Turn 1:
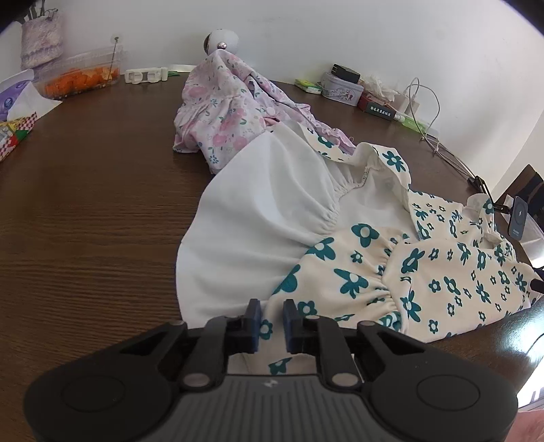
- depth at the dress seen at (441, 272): 9.2 inches
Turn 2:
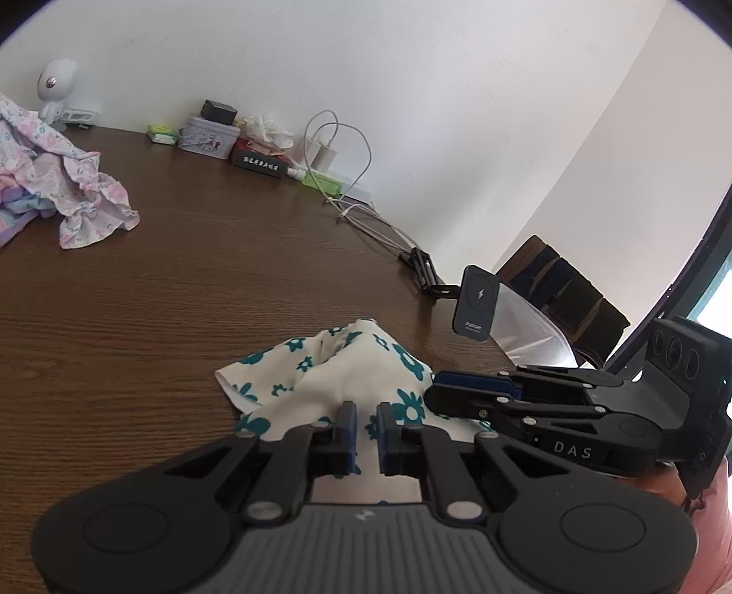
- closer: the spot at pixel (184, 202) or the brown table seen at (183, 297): The brown table seen at (183, 297)
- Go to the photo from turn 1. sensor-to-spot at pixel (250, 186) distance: 8.3 inches
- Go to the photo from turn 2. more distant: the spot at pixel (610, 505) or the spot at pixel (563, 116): The spot at pixel (563, 116)
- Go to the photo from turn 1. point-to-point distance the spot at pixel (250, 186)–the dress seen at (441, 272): 8.8 inches
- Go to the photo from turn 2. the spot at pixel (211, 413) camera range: 7.3 inches
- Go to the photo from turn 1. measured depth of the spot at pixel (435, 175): 17.5 inches
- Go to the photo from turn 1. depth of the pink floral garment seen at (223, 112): 9.5 inches
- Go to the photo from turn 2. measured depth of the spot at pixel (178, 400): 7.0 inches
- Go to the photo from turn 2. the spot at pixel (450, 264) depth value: 47.4 inches
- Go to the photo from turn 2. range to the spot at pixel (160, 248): 10.6 inches
